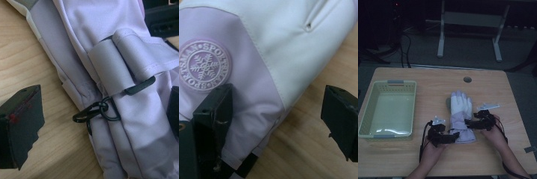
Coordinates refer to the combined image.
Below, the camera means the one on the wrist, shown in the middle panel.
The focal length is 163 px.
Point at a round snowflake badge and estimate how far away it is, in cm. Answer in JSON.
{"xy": [203, 65], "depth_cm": 8.7}
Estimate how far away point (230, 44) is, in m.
0.09
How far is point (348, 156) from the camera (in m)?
0.07
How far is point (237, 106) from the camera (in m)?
0.10
